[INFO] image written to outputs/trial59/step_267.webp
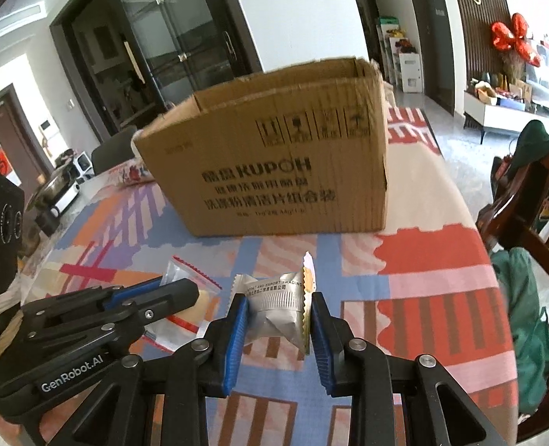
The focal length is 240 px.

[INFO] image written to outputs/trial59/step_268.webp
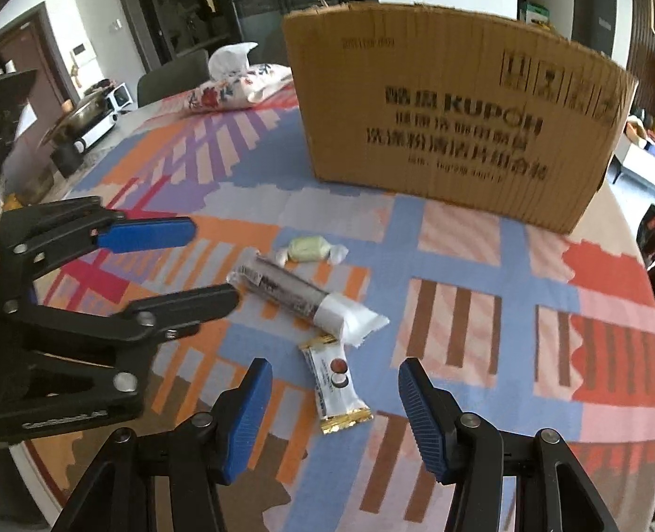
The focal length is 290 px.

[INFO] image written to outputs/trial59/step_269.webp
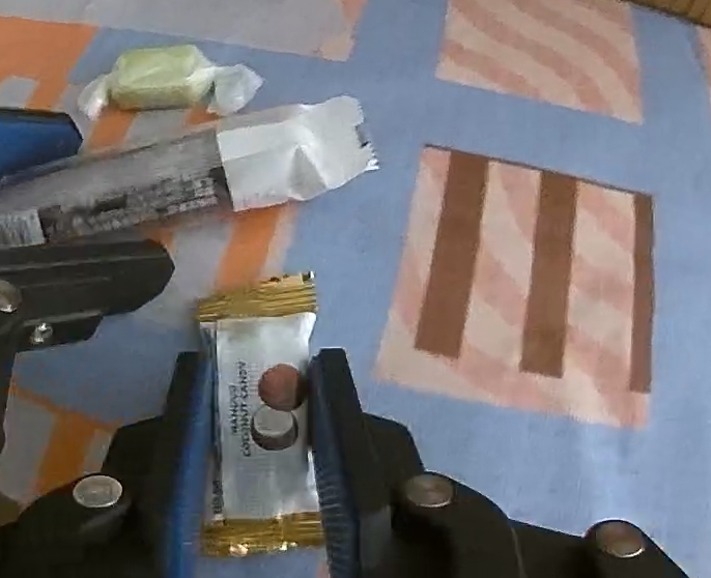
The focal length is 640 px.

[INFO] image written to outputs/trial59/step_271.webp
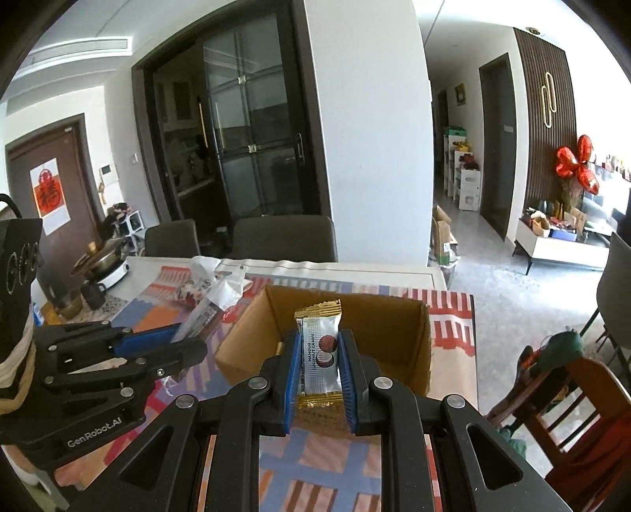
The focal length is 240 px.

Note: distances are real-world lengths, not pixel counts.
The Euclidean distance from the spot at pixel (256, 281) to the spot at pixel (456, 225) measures two thousand seven hundred eighteen millimetres.
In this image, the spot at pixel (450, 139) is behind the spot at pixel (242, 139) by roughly one thousand six hundred thirty-four millimetres.
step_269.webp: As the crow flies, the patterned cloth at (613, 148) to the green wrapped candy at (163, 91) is one hundred twenty-two millimetres.
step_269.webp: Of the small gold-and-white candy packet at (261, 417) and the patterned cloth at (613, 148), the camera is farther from the patterned cloth.
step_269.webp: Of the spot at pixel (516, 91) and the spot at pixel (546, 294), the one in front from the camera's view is the spot at pixel (546, 294).
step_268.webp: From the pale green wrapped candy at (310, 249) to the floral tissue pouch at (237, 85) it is three hundred sixty-one millimetres.
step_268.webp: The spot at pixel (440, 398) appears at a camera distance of eighty-four millimetres.
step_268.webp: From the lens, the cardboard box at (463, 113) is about one hundred fifty millimetres away.
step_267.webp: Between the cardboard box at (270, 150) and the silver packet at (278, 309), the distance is one hundred twenty-six millimetres.
